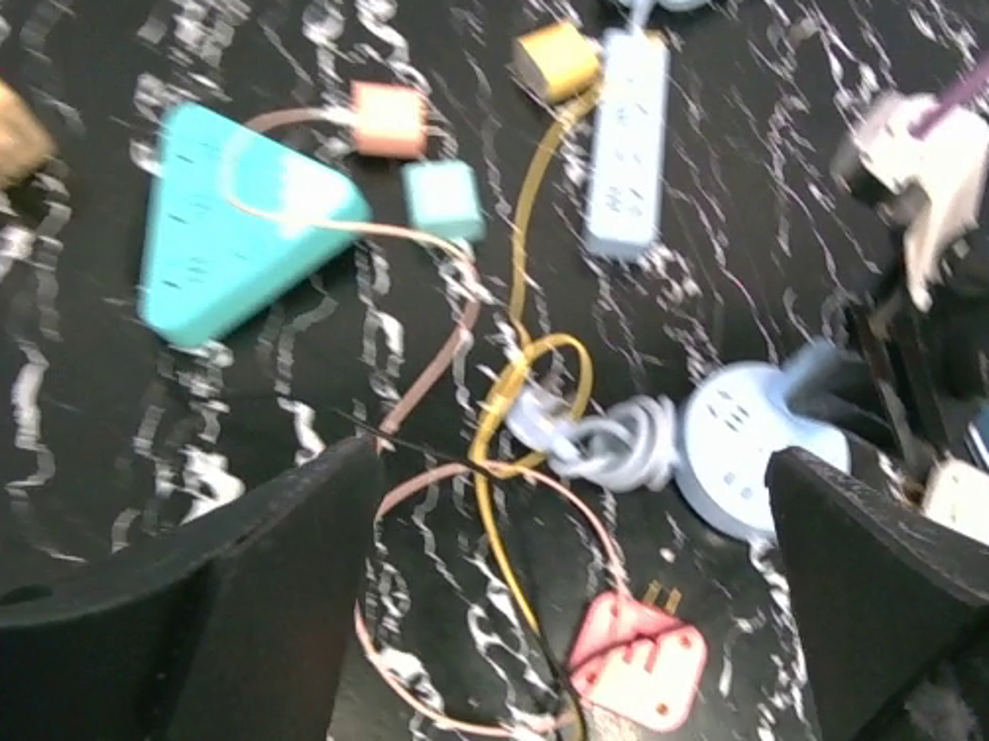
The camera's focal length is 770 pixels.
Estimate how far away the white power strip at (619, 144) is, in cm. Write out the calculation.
True span ≈ 4.6 cm
Edge pixels: (595, 143), (664, 148)
Span in the image = √((664 - 595)² + (148 - 143)²) = 69 px
Distance = focal length × true span / span in the image = 770 × 4.6 / 69 = 51.3 cm
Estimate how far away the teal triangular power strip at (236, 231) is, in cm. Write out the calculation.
True span ≈ 13.0 cm
Edge pixels: (181, 347), (279, 144)
Span in the image = √((279 - 181)² + (347 - 144)²) = 225 px
Distance = focal length × true span / span in the image = 770 × 13.0 / 225 = 44.5 cm
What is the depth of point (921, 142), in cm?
29.7
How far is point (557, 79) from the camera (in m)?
0.529
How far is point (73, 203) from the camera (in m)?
0.464
